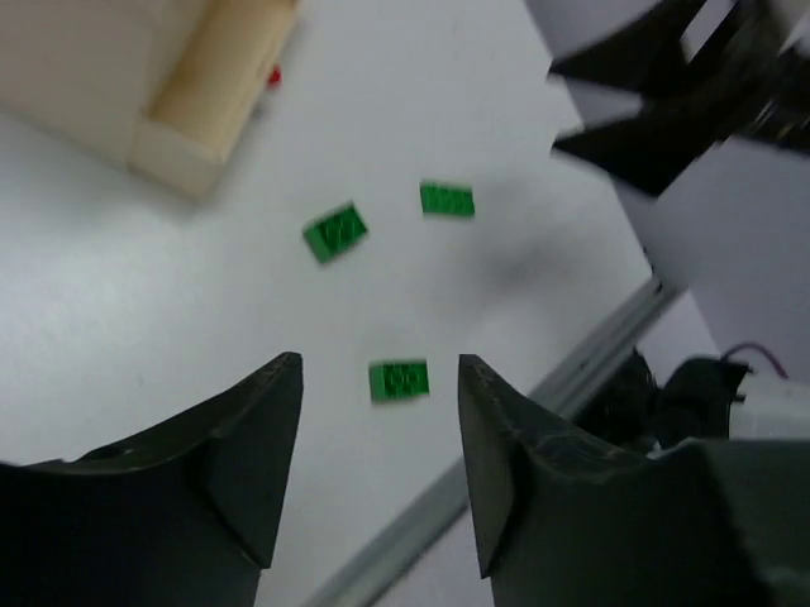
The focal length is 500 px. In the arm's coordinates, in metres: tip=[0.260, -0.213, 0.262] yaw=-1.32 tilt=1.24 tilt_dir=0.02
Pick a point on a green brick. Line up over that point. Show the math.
Green brick: at (336, 233)
Spot straight below the gripper: (193, 412)
Gap right in the image: about 0.092 m
Gap up in the image: about 0.151 m
Image right, in the arm's axes = (cos(yaw), sin(yaw)) = (cos(-1.32), sin(-1.32)) = (0.248, -0.969)
Image up, in the arm's axes = (-sin(yaw), cos(yaw)) = (0.969, 0.248)
Move = gap right * image right + gap up * image up = 0.092 * (0.248, -0.969) + 0.151 * (0.969, 0.248) = (0.169, -0.052) m
Target = tip + move = (0.260, -0.213) + (0.169, -0.052) = (0.429, -0.265) m
Distance to move = sqrt(0.169^2 + (-0.052)^2) = 0.177 m
Lined up before the move (within 0.02 m)? 0.177 >= 0.02, so no
